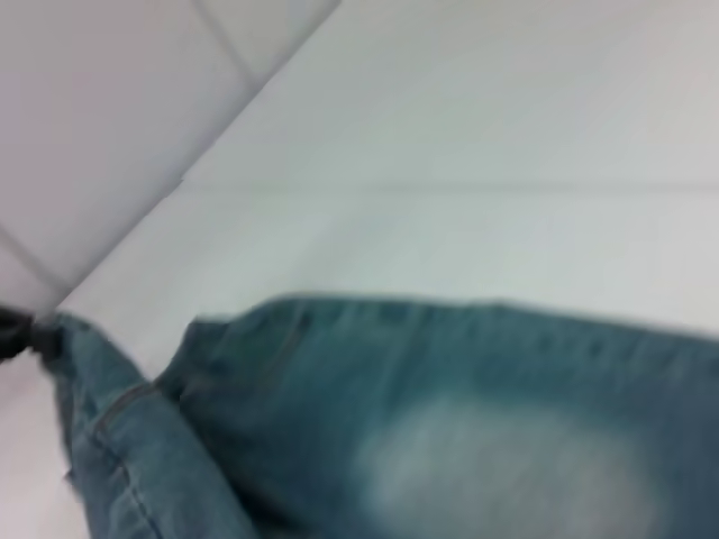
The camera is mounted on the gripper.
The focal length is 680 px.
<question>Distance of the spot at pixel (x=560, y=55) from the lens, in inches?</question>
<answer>25.2</answer>
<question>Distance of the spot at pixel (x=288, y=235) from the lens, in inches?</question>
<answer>26.4</answer>
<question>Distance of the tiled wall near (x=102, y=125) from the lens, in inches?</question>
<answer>34.2</answer>
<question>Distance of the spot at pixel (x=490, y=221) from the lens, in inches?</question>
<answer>20.4</answer>
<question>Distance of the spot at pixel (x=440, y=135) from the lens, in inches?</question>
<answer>25.6</answer>
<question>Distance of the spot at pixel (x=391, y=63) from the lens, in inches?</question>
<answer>33.1</answer>
